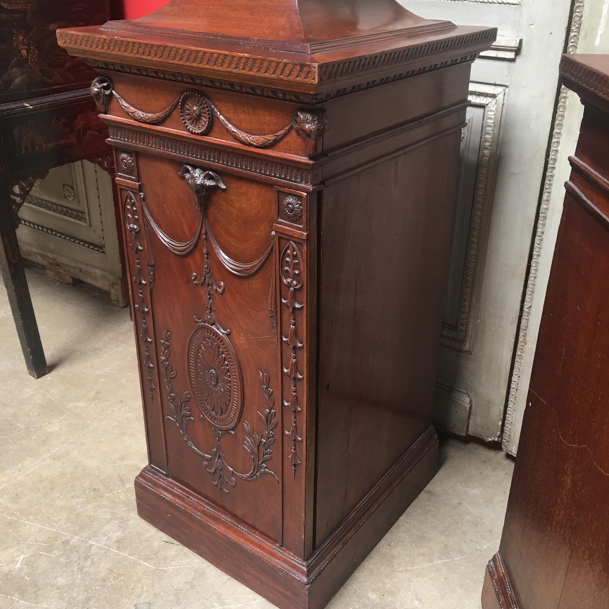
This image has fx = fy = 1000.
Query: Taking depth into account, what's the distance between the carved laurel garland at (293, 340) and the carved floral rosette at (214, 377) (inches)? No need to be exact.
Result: Straight line: 9 in.
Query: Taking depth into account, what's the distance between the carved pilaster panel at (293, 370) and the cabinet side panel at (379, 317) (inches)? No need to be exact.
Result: Straight line: 9 in.
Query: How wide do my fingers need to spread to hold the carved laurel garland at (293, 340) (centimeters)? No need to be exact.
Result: 4 cm wide.
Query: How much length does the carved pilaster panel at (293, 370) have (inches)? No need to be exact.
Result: 22 in.
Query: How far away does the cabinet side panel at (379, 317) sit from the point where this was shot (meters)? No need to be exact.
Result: 1.73 m or so.
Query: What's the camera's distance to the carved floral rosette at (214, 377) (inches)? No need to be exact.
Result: The carved floral rosette at (214, 377) sits about 68 in away.
